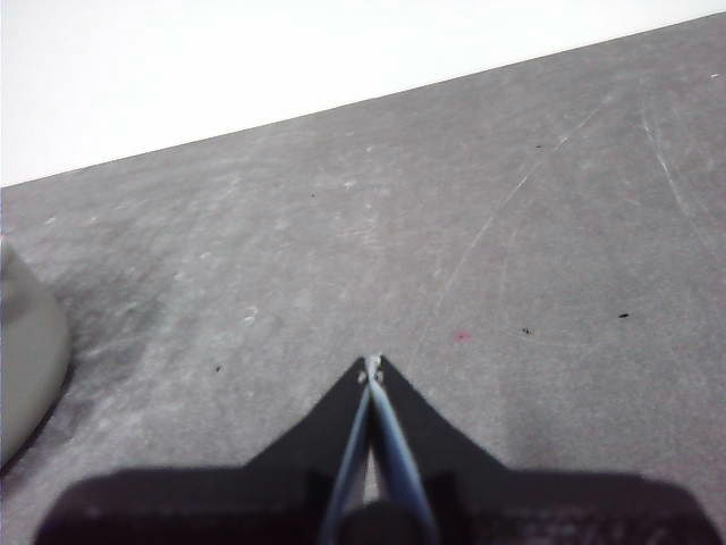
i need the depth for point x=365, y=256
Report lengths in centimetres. 39.8 cm
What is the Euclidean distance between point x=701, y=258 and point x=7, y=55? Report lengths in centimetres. 89.4 cm
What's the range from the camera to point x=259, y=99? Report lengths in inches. 29.6 in
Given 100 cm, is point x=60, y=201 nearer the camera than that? yes
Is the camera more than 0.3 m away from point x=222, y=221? yes
